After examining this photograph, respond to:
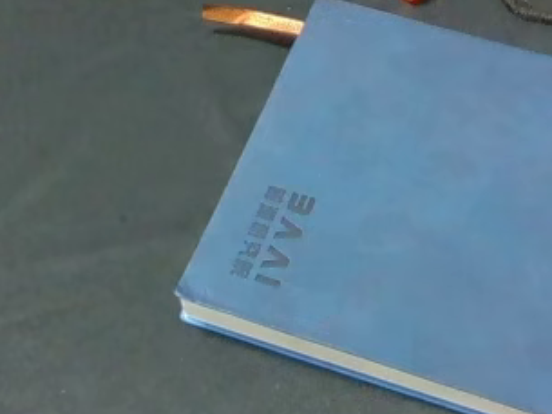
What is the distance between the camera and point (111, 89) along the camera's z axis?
1.460 ft

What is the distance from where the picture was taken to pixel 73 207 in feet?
1.359

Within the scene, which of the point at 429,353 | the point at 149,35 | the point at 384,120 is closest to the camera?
the point at 429,353

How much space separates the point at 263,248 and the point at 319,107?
6.6cm

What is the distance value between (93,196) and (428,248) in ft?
0.422

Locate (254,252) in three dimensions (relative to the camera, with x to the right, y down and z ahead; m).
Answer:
(-0.008, 0.016, 0.379)

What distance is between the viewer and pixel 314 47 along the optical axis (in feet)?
1.421

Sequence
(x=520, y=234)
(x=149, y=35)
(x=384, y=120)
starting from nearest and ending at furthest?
(x=520, y=234) → (x=384, y=120) → (x=149, y=35)

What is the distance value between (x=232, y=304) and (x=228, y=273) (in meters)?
0.012

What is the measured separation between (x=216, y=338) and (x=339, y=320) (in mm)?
46

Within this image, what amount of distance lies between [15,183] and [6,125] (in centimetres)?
2.8

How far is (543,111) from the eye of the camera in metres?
0.416

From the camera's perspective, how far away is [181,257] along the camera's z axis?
401 mm

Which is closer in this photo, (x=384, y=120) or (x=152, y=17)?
(x=384, y=120)

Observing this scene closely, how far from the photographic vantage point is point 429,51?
1.421ft

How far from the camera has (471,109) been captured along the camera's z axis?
416mm

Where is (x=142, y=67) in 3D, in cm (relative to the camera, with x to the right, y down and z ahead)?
(-5.5, -5.7, 45.1)

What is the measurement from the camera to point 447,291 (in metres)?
0.372

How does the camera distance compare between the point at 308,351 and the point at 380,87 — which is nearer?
the point at 308,351

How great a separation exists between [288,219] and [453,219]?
58mm

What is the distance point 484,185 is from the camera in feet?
1.298

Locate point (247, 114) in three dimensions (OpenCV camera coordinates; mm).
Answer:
(-12, -37, 437)
